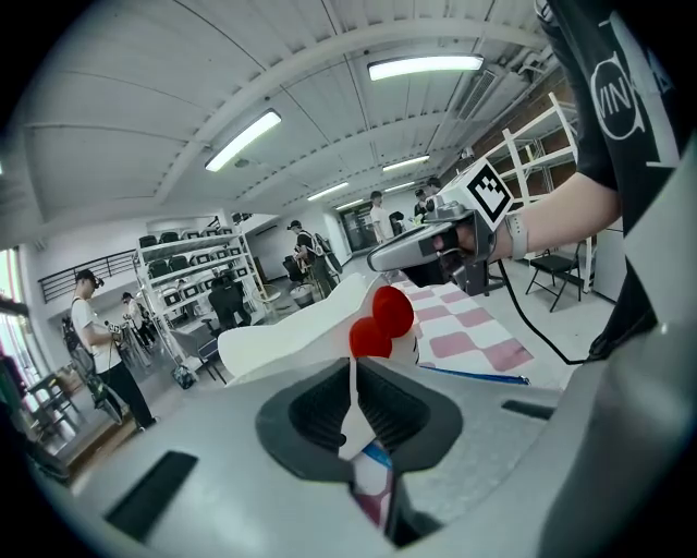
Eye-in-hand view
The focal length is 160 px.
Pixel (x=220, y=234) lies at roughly 2.69 m from the camera.
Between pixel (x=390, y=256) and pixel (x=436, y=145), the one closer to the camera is pixel (x=390, y=256).
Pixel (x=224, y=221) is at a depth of 3.10 m.
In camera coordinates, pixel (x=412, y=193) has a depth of 5.19 m.
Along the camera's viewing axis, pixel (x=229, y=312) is 1.88 m out.
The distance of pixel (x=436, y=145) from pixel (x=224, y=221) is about 5.78 m.
